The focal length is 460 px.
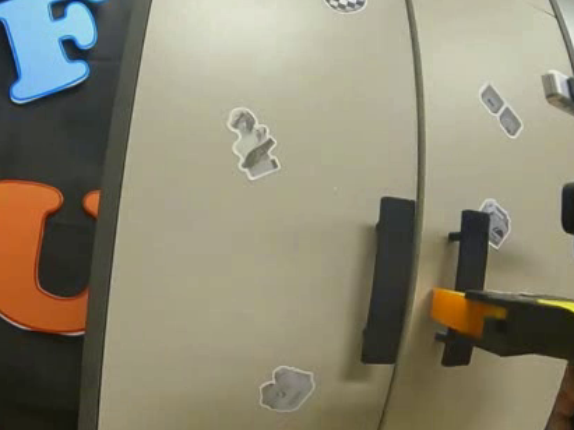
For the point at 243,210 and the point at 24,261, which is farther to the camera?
the point at 24,261

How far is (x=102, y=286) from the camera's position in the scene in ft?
0.959

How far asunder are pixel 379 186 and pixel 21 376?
0.637m

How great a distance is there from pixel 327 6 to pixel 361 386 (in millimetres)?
369

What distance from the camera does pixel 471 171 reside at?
0.377m

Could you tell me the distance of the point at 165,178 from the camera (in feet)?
1.023

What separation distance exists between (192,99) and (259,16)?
0.356 feet

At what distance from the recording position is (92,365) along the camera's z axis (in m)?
0.285

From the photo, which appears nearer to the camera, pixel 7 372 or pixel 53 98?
pixel 7 372

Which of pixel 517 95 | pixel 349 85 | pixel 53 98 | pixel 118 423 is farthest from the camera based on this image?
pixel 53 98

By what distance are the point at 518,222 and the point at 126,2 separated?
0.786m

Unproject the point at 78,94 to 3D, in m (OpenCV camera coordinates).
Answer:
(-0.352, -0.250, 0.696)

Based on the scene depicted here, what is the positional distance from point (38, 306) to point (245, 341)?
1.563 ft

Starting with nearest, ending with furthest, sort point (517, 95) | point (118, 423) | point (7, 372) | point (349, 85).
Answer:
point (118, 423) < point (349, 85) < point (517, 95) < point (7, 372)

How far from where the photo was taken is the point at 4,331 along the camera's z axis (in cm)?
58.8

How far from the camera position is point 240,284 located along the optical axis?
32.0 centimetres

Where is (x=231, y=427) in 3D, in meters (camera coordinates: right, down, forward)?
(-0.036, 0.187, 0.308)

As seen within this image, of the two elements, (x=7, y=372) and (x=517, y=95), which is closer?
(x=517, y=95)

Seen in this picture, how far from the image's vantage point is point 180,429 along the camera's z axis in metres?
0.298

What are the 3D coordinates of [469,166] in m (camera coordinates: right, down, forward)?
(0.166, -0.050, 0.377)

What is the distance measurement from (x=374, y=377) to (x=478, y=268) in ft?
0.425

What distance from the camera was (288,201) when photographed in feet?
1.099

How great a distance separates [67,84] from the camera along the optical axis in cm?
69.2
